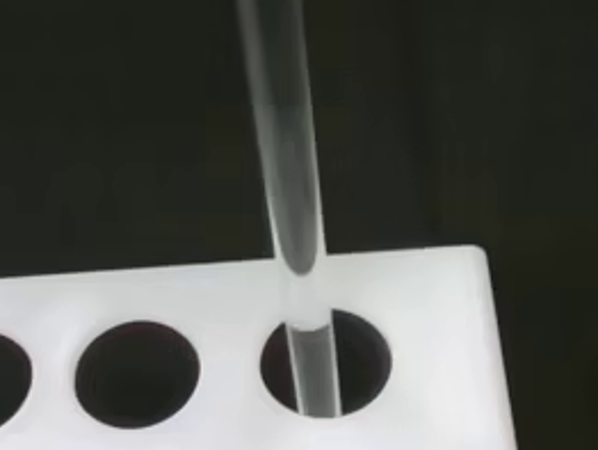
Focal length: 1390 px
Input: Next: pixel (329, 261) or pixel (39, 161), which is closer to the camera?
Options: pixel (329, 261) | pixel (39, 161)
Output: pixel (329, 261)
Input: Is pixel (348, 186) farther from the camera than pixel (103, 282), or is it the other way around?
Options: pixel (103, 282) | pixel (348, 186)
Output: pixel (348, 186)
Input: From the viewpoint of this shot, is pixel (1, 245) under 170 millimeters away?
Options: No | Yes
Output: No
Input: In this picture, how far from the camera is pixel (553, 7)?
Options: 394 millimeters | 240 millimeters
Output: 394 millimeters
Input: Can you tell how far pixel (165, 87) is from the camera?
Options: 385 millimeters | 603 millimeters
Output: 385 millimeters
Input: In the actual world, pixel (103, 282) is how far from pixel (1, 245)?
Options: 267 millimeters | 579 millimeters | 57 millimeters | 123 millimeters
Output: 123 millimeters
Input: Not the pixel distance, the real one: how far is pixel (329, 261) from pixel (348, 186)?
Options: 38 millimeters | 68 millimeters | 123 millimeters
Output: 123 millimeters
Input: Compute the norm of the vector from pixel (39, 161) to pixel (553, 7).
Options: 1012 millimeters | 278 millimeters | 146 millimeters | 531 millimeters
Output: 146 millimeters
